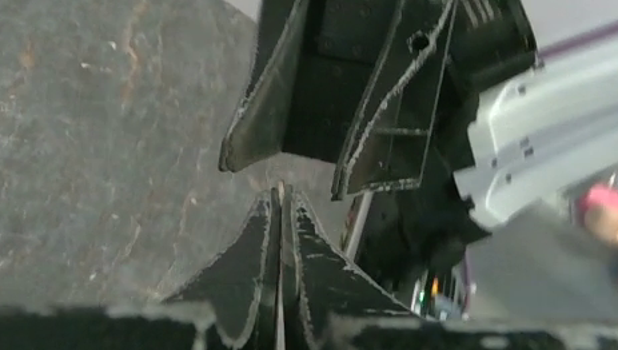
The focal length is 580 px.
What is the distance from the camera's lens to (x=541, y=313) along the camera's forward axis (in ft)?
2.34

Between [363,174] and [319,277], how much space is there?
13.5 centimetres

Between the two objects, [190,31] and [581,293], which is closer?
[190,31]

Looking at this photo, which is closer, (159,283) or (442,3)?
(442,3)

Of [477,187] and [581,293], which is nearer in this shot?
[477,187]

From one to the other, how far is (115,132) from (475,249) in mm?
443

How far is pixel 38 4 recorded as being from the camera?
59.9 cm

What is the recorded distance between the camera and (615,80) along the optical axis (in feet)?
1.22

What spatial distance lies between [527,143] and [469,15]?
0.16 metres

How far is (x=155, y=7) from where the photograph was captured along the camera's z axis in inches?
27.00

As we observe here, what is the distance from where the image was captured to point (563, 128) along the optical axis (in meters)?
0.44

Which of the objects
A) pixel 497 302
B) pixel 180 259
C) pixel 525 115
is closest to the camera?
pixel 525 115

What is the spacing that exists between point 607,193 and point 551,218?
9.7cm

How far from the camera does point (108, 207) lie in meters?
0.51

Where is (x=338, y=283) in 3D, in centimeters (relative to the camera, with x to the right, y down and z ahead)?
(0.4, 1.6, 8.7)

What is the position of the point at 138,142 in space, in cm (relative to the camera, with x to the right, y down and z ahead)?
(-17.0, -3.3, 56.7)

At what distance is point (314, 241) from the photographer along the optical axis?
0.348 ft

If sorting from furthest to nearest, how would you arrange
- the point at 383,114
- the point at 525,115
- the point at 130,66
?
the point at 130,66 → the point at 525,115 → the point at 383,114

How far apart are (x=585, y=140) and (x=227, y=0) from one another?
497 millimetres

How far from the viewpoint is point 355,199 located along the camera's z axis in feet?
2.19

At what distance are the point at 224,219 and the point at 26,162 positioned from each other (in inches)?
7.38

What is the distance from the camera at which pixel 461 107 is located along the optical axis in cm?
36.4

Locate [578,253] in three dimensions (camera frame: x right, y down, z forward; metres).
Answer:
(0.371, 0.106, 0.818)
